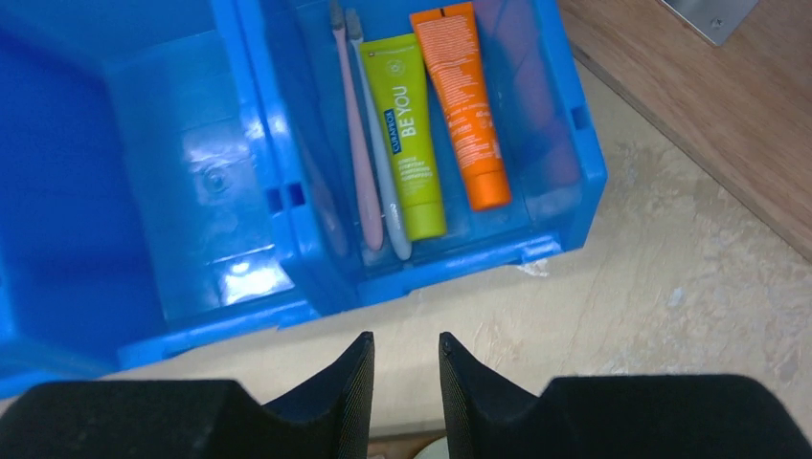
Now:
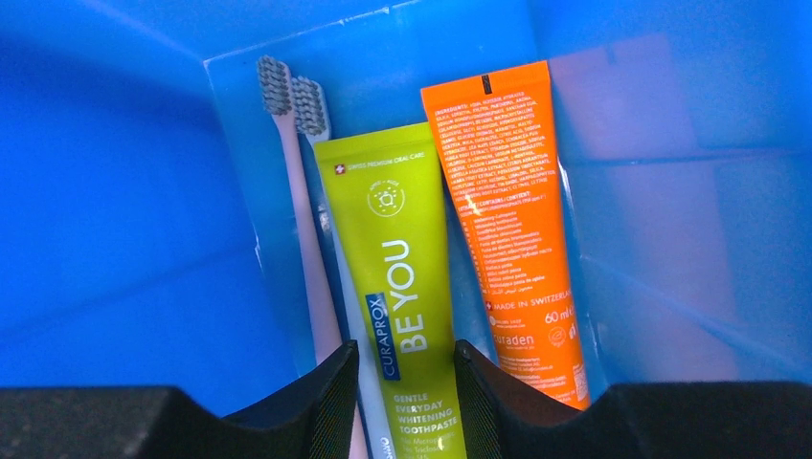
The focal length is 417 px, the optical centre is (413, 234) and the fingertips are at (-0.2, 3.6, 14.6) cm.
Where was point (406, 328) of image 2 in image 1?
[405, 124]
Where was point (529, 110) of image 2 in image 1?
[463, 22]
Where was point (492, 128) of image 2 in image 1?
[446, 31]
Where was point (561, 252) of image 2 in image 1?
[482, 84]
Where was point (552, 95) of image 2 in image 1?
[474, 16]
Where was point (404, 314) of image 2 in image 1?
[404, 117]
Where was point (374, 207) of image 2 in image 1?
[389, 72]
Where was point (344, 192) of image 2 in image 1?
[373, 65]
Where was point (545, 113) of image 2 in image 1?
[471, 24]
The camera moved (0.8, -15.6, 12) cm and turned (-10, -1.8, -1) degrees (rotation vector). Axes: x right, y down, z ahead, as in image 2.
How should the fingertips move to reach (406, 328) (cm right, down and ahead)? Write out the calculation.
Same point in image 1: (405, 124)
Lens distortion: small
Corrected for the turn = (405, 124) rotated by (10, 1.8, 1) degrees = (421, 42)
Disparity in y = 42 − 328 = -286 px
Pixels from centre = 42 − 234 = -192 px
Depth = (focal length × move down − pixels from centre × move ahead) / disparity = (417 × (-15.6) − (-192) × 12) / (-286) = (-6505.2 − (-2304)) / (-286) = -4201.2 / (-286) = 14.7 cm
Right of the camera = (x − centre x) × depth / focal length = (406 − 413) × 14.7 / 417 = -0.2 cm
Down from the camera = (y − centre y) × depth / focal length = (328 − 234) × 14.7 / 417 = 3.3 cm
From the fingertips = (right, down, depth) − fingertips = (-0.2, 3.3, 14.7) − (-0.2, 3.6, 14.6) = (0.0, -0.3, 0.1) cm
Would the fingertips close on that exact spot? yes
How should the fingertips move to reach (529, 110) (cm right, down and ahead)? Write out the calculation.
Same point in image 1: (463, 22)
Lens distortion: small
Corrected for the turn = (463, 22) rotated by (10, 1.8, 1) degrees = (488, -80)
Disparity in y = -80 − 110 = -190 px
Pixels from centre = -80 − 234 = -314 px
Depth = (focal length × move down − pixels from centre × move ahead) / disparity = (417 × (-15.6) − (-314) × 12) / (-190) = (-6505.2 − (-3768)) / (-190) = -2737.2 / (-190) = 14.4 cm
Right of the camera = (x − centre x) × depth / focal length = (529 − 413) × 14.4 / 417 = 4.0 cm
Down from the camera = (y − centre y) × depth / focal length = (110 − 234) × 14.4 / 417 = -4.3 cm
From the fingertips = (right, down, depth) − fingertips = (4.0, -4.3, 14.4) − (-0.2, 3.6, 14.6) = (4.2, -7.9, -0.2) cm
Would the fingertips close on that exact spot? no
